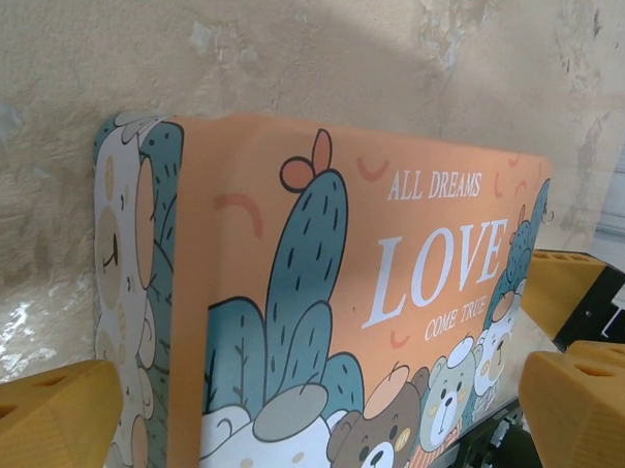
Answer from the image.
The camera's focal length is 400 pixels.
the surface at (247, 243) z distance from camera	7.1 centimetres.
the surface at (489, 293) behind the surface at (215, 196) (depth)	9.7 centimetres.
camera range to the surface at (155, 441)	9.2 centimetres.
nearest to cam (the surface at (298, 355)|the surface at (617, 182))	The surface at (298, 355).
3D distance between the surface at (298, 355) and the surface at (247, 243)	3.2 centimetres.
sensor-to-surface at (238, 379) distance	7.7 centimetres.
